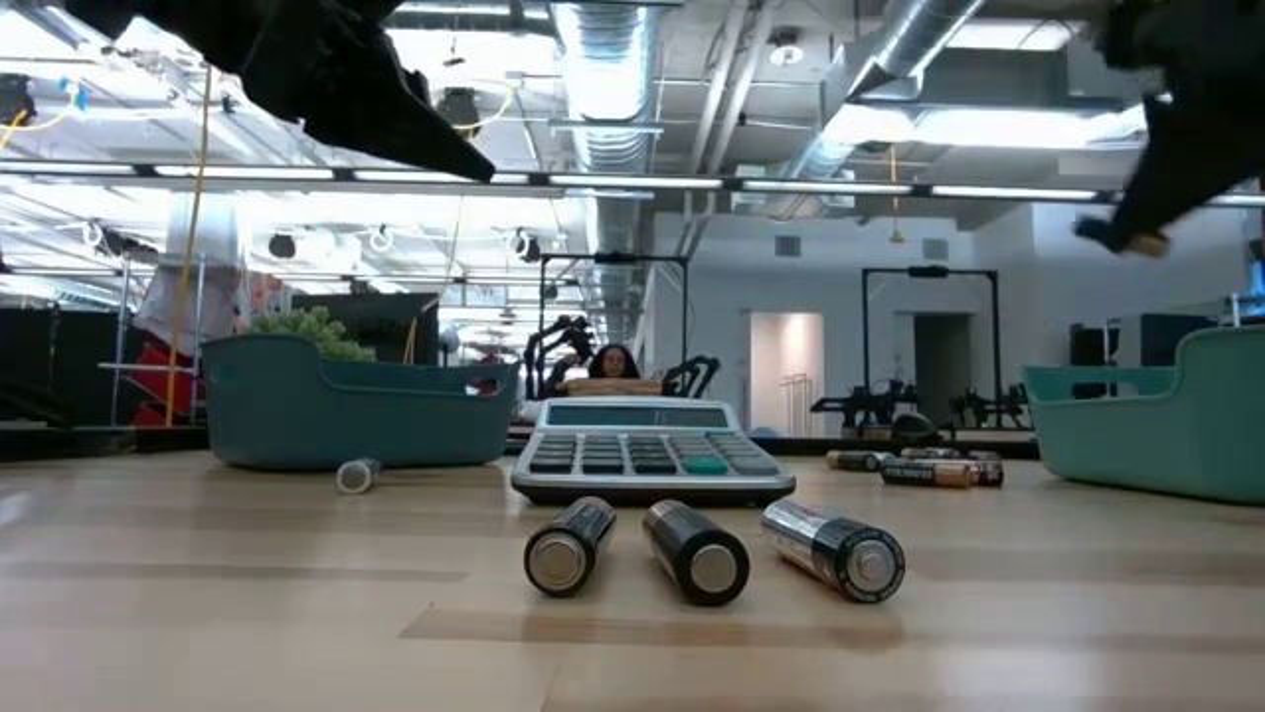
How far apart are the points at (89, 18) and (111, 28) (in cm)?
1.6
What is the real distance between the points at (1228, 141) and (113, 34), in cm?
58.2
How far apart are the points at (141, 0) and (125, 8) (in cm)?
3.0
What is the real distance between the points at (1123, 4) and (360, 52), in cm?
39.7
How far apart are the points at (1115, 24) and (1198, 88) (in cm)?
6.7
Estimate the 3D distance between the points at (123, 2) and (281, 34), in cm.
14.5
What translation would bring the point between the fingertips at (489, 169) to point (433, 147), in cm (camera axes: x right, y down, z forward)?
-2.2, -0.2, -3.3
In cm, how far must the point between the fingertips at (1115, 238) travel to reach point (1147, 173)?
4.0
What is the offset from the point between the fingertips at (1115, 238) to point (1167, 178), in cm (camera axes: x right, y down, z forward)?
0.5, -2.7, -3.0
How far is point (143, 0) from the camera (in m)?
0.323
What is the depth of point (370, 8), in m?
0.357
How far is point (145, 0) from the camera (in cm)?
32.3
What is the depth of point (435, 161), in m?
0.347
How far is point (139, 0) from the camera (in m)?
0.324
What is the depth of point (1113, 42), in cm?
36.3
